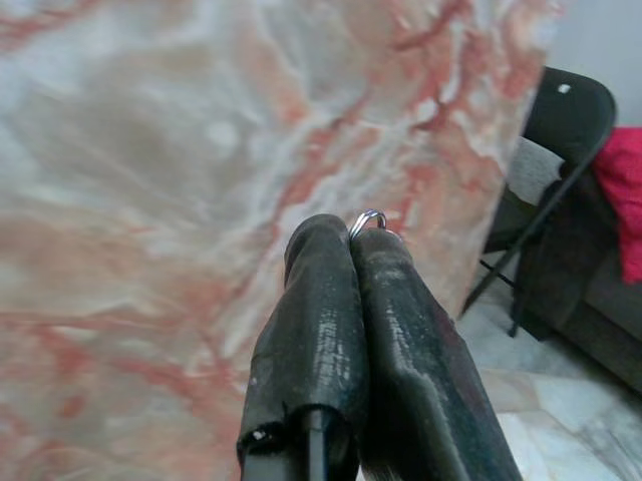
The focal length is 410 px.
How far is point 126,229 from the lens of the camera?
11.55 inches

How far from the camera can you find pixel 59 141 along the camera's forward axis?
0.245 meters

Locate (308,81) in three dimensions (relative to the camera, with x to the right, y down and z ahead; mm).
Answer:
(-6, -117, 311)

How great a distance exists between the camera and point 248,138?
0.308 metres

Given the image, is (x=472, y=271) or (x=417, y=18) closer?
(x=417, y=18)

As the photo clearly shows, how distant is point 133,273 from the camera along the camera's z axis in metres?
0.313

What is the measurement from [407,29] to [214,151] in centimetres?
19.0

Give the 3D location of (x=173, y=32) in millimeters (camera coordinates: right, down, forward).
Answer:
(-88, -123, 247)

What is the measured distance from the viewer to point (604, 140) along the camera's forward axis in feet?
2.695

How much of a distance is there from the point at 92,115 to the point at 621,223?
3.203 feet

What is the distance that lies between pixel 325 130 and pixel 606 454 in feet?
3.254

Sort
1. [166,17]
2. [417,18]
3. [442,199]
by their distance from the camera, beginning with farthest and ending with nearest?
[442,199] → [417,18] → [166,17]

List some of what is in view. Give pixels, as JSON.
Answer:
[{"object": "small silver key ring", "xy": [365, 218]}]

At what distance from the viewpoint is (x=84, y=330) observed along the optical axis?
31.6 cm

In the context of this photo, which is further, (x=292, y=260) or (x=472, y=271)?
(x=472, y=271)

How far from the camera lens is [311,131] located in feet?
1.098

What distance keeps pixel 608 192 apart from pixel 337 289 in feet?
3.300

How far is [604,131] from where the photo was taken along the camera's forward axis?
2.686 ft
